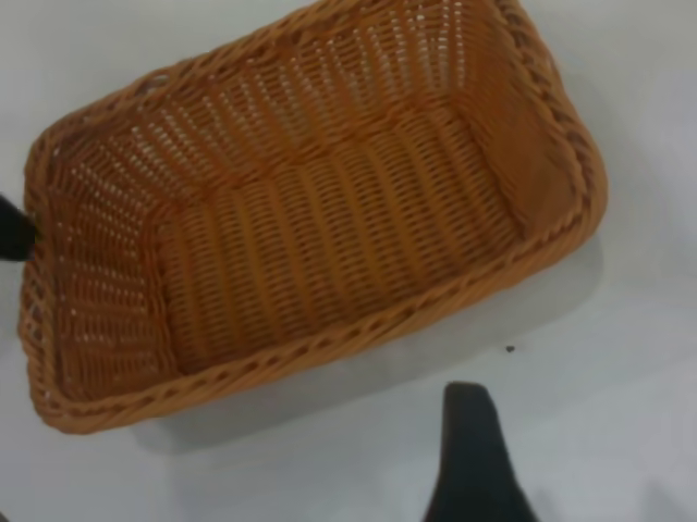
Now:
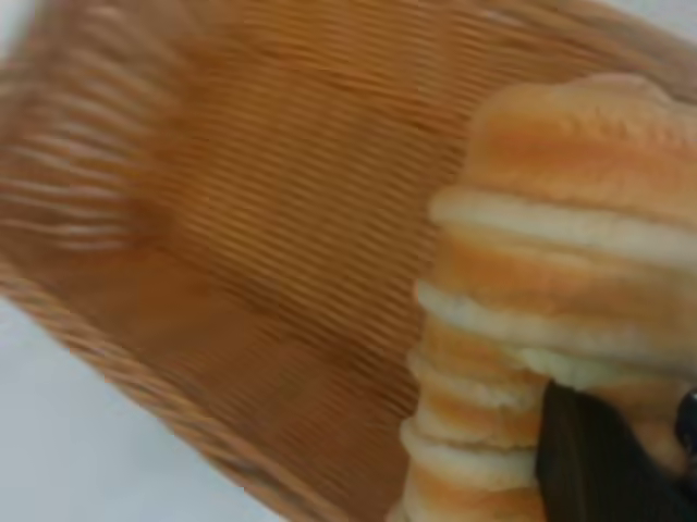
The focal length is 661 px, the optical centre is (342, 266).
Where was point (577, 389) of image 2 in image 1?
moved
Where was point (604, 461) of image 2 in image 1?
on the gripper
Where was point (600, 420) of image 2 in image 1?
on the gripper
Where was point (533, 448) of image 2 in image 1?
moved
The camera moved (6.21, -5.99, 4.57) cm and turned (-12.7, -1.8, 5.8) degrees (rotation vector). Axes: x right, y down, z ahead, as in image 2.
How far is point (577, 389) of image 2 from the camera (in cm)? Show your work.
Same point in image 1: it moved, so can't triangulate
Depth ≈ 10.2 cm
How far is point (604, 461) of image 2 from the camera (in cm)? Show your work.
Same point in image 1: it moves with the camera, so can't triangulate
Depth ≈ 9.6 cm
